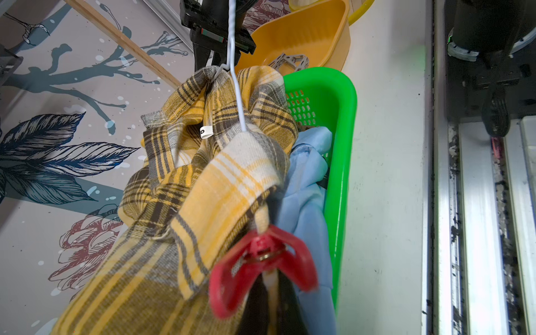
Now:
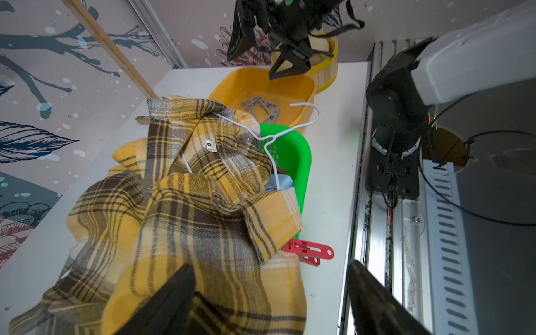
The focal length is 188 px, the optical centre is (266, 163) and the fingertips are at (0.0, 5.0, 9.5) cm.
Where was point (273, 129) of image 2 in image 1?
[298, 77]
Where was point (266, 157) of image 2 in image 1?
[286, 110]
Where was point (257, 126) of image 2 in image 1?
[278, 78]
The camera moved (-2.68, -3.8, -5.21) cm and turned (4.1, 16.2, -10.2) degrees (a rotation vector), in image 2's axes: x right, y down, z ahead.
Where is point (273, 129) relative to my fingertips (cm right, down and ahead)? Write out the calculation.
Same point in image 1: (298, 77)
Lens distortion: small
Corrected for the turn = (298, 77) rotated by (-4.1, -16.2, 10.2) degrees = (257, 96)
Parallax in y = 96 - 129 = -33 px
Pixels from centre = 96 - 163 = -67 px
Depth = (focal length * move down - pixels from centre * move ahead) / parallax = (188 * (-3.8) - (-67) * (-5.21)) / (-33) = (-714.4 - 349.07) / (-33) = -1063.47 / (-33) = 32.2 cm
Right of the camera ~ 1.1 cm
Down from the camera ~ -5.5 cm
Offset = (right, down, depth) - fingertips = (1.1, -5.5, 32.2) - (0.0, 5.0, 9.5) = (1.1, -10.5, 22.7) cm
Would closing now pinch that exact spot? no
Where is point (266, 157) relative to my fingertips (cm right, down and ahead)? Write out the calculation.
Same point in image 1: (286, 110)
Lens distortion: small
Corrected for the turn = (286, 110) rotated by (-4.1, -16.2, 10.2) degrees = (241, 124)
Parallax in y = 124 - 157 = -33 px
Pixels from centre = 124 - 163 = -39 px
Depth = (focal length * move down - pixels from centre * move ahead) / parallax = (188 * (-3.8) - (-39) * (-5.21)) / (-33) = (-714.4 - 203.19) / (-33) = -917.59 / (-33) = 27.8 cm
Right of the camera = (x - centre x) * depth / focal length = (266 - 266) * 27.8 / 188 = 0.0 cm
Down from the camera = (y - centre y) * depth / focal length = (157 - 163) * 27.8 / 188 = -0.9 cm
Offset = (right, down, depth) - fingertips = (0.0, -0.9, 27.8) - (0.0, 5.0, 9.5) = (0.0, -5.9, 18.3) cm
Would closing now pinch that exact spot? no
